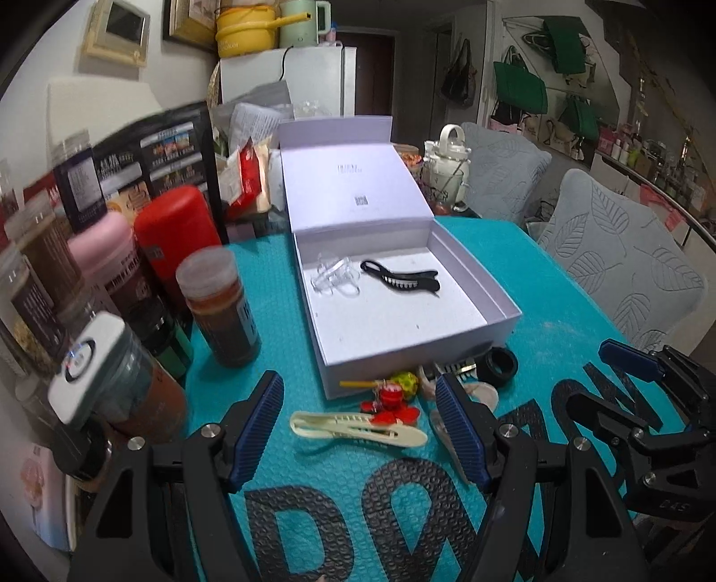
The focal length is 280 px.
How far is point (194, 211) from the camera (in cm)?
26.4
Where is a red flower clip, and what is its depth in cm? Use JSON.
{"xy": [392, 403], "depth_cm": 22.4}
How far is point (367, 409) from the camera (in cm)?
23.3
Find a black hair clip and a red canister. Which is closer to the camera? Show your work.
Black hair clip: pixel (403, 278), depth ≈ 35.5 cm
Red canister: pixel (175, 242), depth ≈ 25.4 cm
Comparison: 25.4 < 35.5
Closer to the camera: red canister
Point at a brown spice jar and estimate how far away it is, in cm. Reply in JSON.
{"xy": [219, 309], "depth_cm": 21.8}
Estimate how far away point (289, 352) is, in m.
0.292
